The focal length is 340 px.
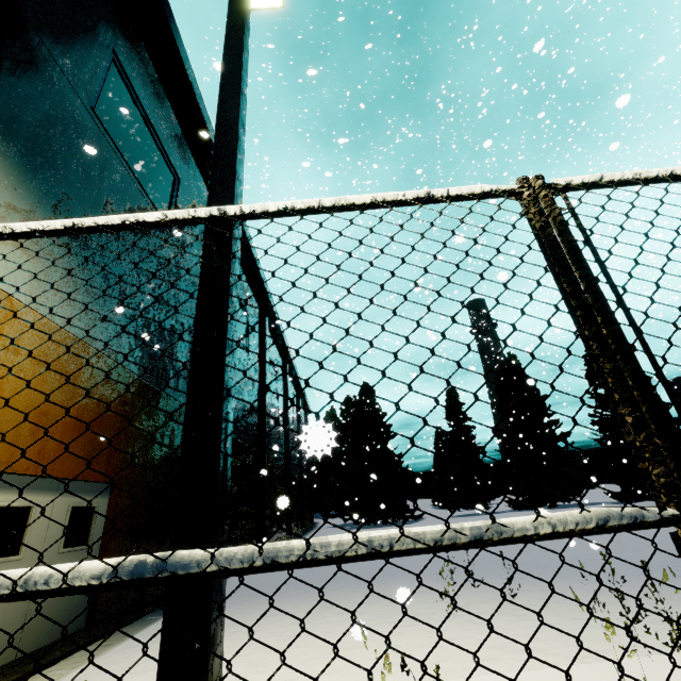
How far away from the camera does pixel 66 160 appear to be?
22.4 ft

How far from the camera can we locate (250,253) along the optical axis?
19.5m

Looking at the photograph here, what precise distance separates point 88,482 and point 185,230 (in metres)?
8.98

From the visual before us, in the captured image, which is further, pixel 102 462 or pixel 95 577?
pixel 102 462

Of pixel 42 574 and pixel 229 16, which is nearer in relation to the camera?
pixel 42 574

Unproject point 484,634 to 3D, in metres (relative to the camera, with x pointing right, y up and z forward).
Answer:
(1.86, -3.79, 4.38)

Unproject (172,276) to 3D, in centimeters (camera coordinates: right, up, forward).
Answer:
(-548, 210, 1112)

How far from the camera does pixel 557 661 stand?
3.54 m

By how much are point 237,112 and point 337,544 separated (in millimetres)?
2952

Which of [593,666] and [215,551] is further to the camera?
[593,666]

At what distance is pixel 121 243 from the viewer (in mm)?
8445

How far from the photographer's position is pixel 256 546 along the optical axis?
112 cm

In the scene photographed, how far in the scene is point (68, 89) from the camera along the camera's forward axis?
7062 millimetres

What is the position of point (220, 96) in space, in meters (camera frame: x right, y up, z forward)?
(-0.95, 1.94, 2.71)

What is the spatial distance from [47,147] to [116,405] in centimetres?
526

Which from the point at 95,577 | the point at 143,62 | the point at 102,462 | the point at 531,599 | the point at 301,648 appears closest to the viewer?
the point at 95,577

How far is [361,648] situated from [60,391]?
20.9 feet

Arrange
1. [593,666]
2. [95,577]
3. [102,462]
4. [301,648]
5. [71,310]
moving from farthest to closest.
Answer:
[102,462] > [71,310] > [301,648] > [593,666] > [95,577]

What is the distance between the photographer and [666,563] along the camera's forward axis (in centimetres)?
696

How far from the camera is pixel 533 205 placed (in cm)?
179

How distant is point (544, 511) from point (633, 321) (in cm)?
432

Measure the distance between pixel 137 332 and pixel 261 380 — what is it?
13.7 meters

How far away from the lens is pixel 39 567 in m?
1.14
